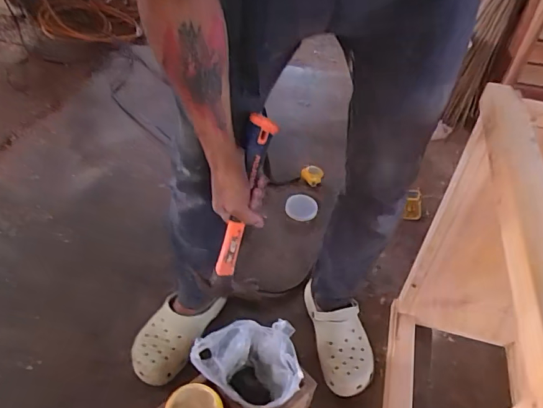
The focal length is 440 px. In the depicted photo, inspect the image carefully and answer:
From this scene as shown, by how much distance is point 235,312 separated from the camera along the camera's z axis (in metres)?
1.032

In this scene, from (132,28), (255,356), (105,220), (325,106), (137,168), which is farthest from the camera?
(132,28)

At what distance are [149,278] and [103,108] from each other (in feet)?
2.192

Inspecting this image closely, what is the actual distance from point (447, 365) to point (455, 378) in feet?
0.099

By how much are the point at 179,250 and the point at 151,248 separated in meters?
0.383

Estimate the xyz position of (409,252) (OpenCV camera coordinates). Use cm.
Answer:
(37.6, 13.1, 120.4)

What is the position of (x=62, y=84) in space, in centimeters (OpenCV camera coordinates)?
(-74.8, -42.6, 157.9)

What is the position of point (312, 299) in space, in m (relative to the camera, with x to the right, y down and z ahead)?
(0.095, 0.219, 1.011)

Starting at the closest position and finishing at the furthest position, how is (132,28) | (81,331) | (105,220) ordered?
1. (81,331)
2. (105,220)
3. (132,28)

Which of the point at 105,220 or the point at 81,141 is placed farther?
the point at 81,141

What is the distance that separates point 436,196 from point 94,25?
1.517 m

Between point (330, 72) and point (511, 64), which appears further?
point (330, 72)

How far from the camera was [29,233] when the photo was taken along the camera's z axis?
43.55 inches

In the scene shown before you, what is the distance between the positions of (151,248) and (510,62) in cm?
125.3

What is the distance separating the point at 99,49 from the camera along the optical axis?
1.641 metres

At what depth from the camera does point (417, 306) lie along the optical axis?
0.950m

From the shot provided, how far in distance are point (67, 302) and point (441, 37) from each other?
89.3 cm

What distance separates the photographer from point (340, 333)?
0.930 m

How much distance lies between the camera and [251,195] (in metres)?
0.647

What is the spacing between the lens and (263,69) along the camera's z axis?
59.8cm

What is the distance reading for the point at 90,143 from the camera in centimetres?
138.3

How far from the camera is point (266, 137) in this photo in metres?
0.629

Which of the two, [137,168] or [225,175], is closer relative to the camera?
[225,175]
